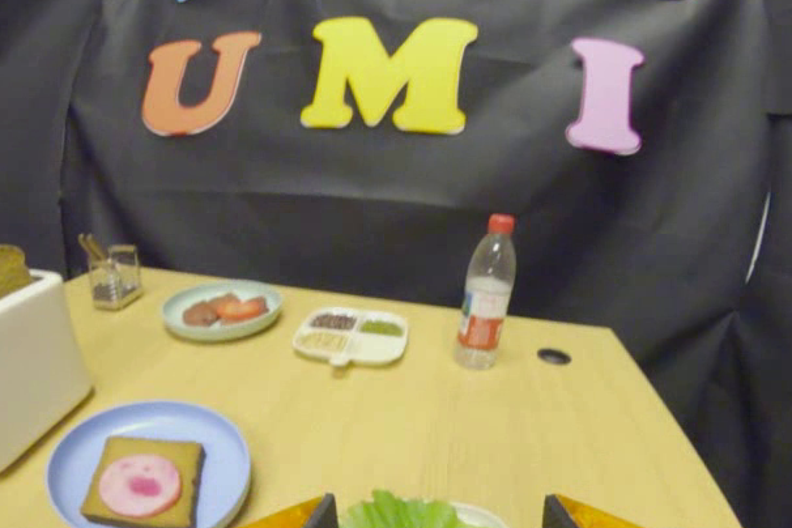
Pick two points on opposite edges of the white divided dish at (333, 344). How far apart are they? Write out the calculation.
Actual span ≈ 17.1 cm
Opposite edges: (294, 337), (408, 337)
Span in the image = 408 - 294 = 114 px
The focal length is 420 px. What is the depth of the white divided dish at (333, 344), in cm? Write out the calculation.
Depth = focal length * actual span / span in the image = 420 * 17.1 / 114 = 63.0 cm
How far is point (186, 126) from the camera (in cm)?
74.8
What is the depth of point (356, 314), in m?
0.688
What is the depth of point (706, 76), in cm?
68.2
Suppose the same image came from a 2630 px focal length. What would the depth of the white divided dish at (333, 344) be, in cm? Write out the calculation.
Depth = focal length * actual span / span in the image = 2630 * 17.1 / 114 = 394.5 cm
